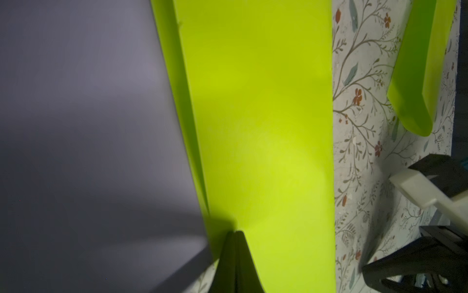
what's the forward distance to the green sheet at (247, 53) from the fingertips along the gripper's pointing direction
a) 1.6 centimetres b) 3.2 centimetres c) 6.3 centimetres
b)
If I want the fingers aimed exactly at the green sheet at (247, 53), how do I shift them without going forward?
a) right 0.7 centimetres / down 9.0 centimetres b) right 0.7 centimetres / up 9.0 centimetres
b)
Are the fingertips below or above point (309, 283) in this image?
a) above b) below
a)
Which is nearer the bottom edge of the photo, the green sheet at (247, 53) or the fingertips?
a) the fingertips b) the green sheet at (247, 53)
a)
